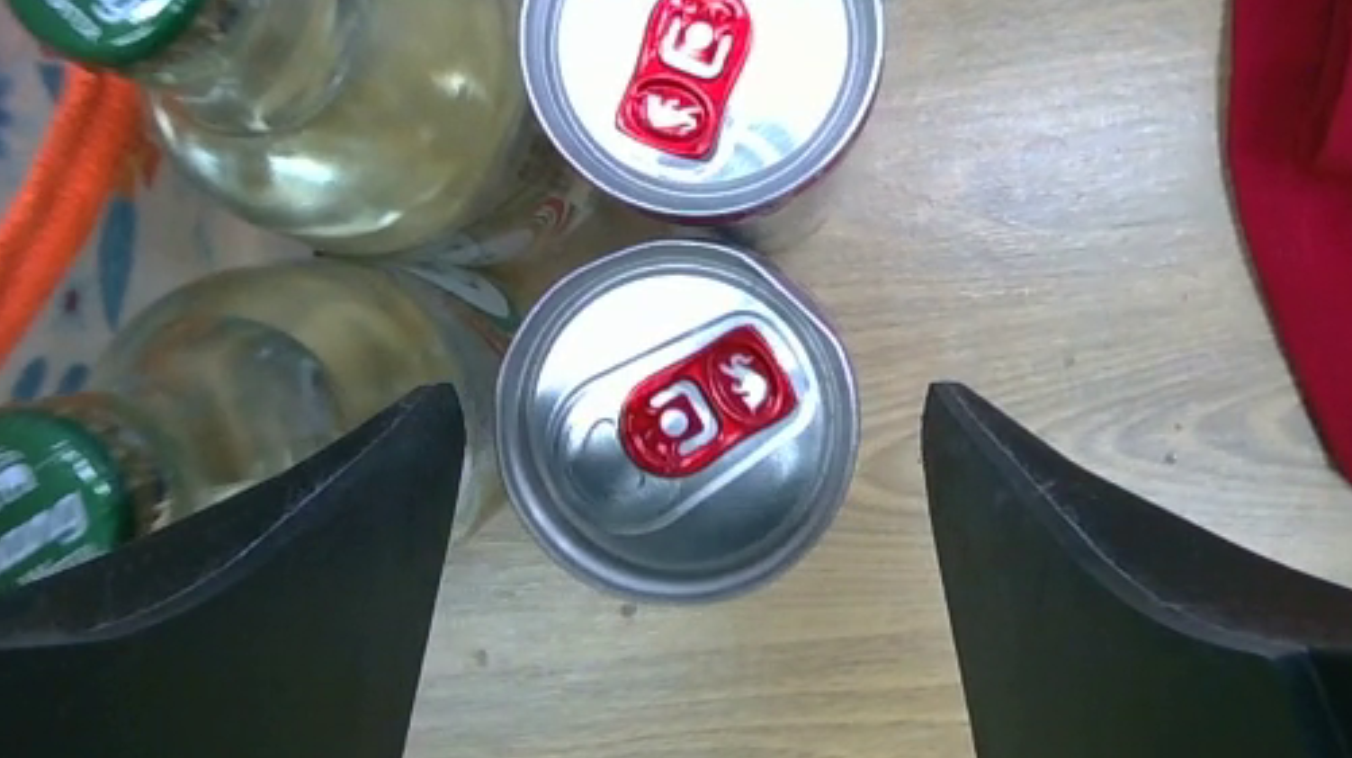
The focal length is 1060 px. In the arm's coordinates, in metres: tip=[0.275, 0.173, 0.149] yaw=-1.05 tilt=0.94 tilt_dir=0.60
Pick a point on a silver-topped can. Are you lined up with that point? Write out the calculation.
Silver-topped can: pixel (678, 408)
Spot straight below the gripper: (687, 412)
Offset right in the image ≈ -0.001 m
Offset up in the image ≈ 0.000 m
Image right, in the arm's axes = (cos(yaw), sin(yaw)) = (cos(-1.05), sin(-1.05)) = (0.498, -0.867)
Image up, in the arm's axes = (-sin(yaw), cos(yaw)) = (0.867, 0.498)
Move = offset right · image right + offset up · image up = -0.001 · (0.498, -0.867) + 0.000 · (0.867, 0.498) = (0.000, 0.001) m
Goal = tip + move = (0.275, 0.173) + (0.000, 0.001) = (0.275, 0.174) m
Distance to move = √(0.000² + 0.001²) = 0.001 m
Lined up (within 0.02 m)? 0.001 < 0.02, so yes
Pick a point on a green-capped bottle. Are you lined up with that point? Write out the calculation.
Green-capped bottle: pixel (319, 36)
Spot straight below the gripper: (687, 412)
Offset right in the image ≈ -0.050 m
Offset up in the image ≈ 0.053 m
Image right, in the arm's axes = (cos(yaw), sin(yaw)) = (cos(-1.05), sin(-1.05)) = (0.498, -0.867)
Image up, in the arm's axes = (-sin(yaw), cos(yaw)) = (0.867, 0.498)
Move = offset right · image right + offset up · image up = -0.050 · (0.498, -0.867) + 0.053 · (0.867, 0.498) = (0.021, 0.070) m
Goal = tip + move = (0.275, 0.173) + (0.021, 0.070) = (0.296, 0.243) m
Distance to move = √(0.021² + 0.070²) = 0.073 m
Lined up (within 0.02 m)? 0.073 ≥ 0.02, so no
